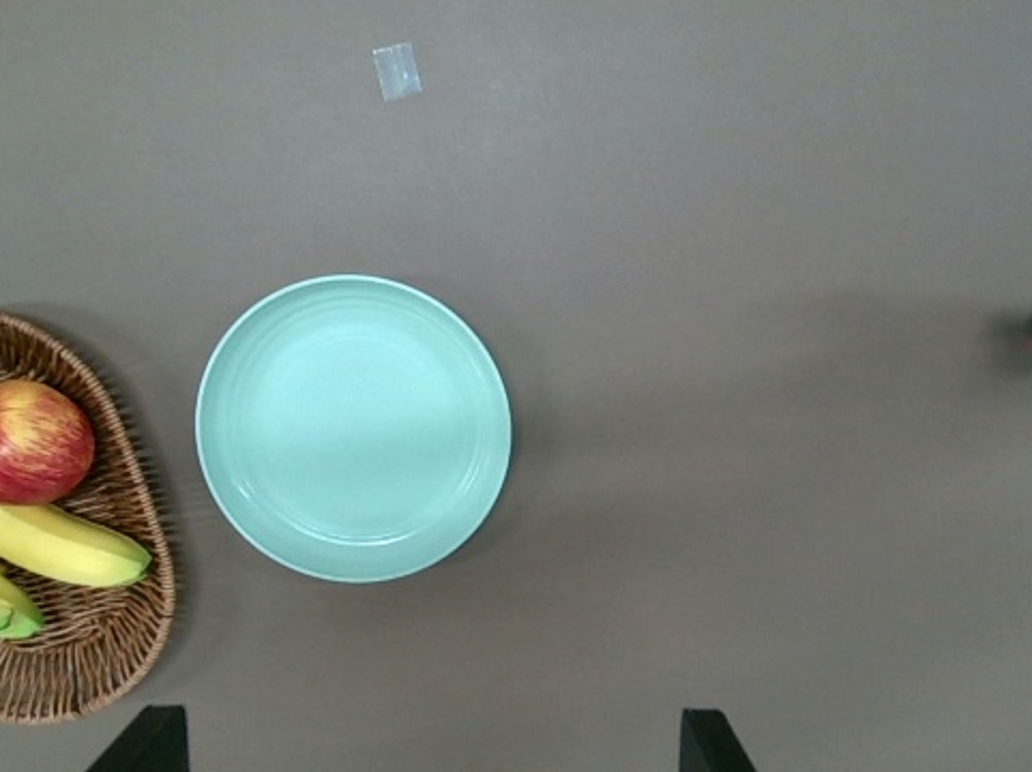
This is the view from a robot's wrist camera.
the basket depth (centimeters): 56.0
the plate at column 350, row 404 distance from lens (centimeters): 53.8
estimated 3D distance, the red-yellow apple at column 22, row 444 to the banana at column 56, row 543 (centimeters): 7.5
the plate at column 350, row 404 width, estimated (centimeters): 19.9
